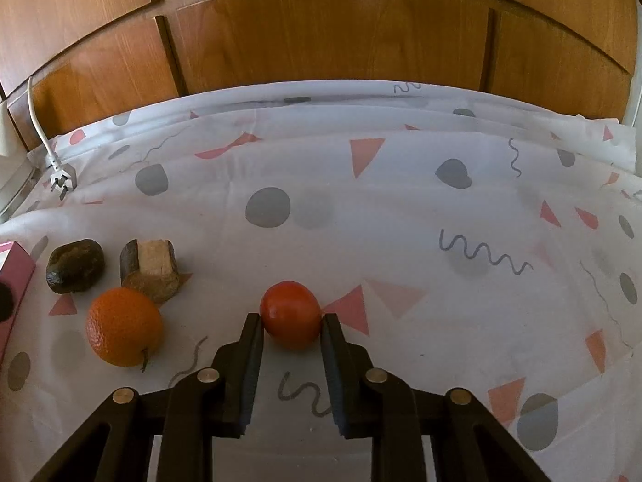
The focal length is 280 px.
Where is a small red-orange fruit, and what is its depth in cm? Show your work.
Location: (290, 309)
Edge pixels: (276, 284), (307, 347)
Span in pixels = √((307 − 276)² + (347 − 284)²) = 70 px
True span ≈ 3.0 cm
Depth = focal length × true span ÷ span in pixels = 280 × 3.0 ÷ 70 = 12.0 cm
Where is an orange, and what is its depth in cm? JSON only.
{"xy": [123, 326], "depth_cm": 10.4}
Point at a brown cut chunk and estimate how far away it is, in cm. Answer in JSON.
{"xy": [150, 267], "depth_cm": 12.9}
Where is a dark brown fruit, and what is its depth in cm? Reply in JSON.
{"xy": [74, 266], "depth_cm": 13.8}
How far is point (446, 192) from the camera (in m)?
0.17
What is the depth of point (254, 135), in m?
0.25
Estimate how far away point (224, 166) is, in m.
0.19
